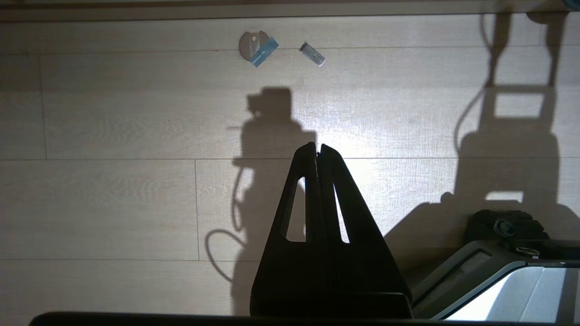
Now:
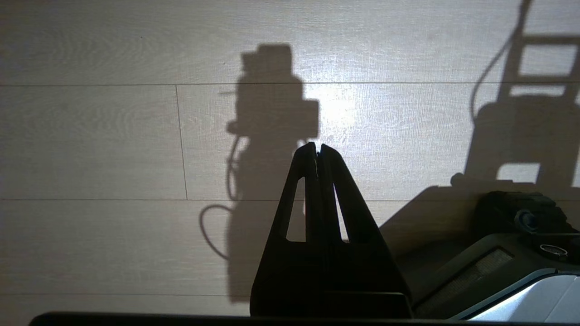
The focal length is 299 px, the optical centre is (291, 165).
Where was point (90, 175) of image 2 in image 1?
[113, 237]
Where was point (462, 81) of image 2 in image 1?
[441, 157]
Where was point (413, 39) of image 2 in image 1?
[396, 123]
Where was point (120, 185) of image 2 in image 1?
[139, 246]
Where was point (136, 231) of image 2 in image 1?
[150, 290]
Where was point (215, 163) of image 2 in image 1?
[225, 227]
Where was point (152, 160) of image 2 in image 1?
[170, 224]
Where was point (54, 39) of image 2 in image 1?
[96, 122]
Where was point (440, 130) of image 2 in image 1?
[425, 198]
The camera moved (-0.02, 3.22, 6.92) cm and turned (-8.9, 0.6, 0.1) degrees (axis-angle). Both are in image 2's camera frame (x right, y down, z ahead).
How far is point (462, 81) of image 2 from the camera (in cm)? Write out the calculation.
Match in image 1: (441, 157)
Lens distortion: small
Without the rotation = (441, 157) rotated by (8.9, -0.6, -0.1) degrees = (439, 110)
Disparity in y = 110 − 81 = 29 px
Pixels from centre = 110 − 165 = -55 px
Depth = (focal length × move down − pixels from centre × move ahead) / disparity = (299 × 3.22 − (-55) × 6.92) / 29 = (962.78 − (-380.6)) / 29 = 1343.38 / 29 = 46.3 cm
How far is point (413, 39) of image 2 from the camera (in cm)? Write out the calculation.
Match in image 1: (396, 123)
Lens distortion: small
Without the rotation = (396, 123) rotated by (8.9, -0.6, -0.1) degrees = (396, 74)
Disparity in y = 74 − 39 = 35 px
Pixels from centre = 74 − 165 = -91 px
Depth = (focal length × move down − pixels from centre × move ahead) / disparity = (299 × 3.22 − (-91) × 6.92) / 35 = (962.78 − (-629.72)) / 35 = 1592.5 / 35 = 45.5 cm
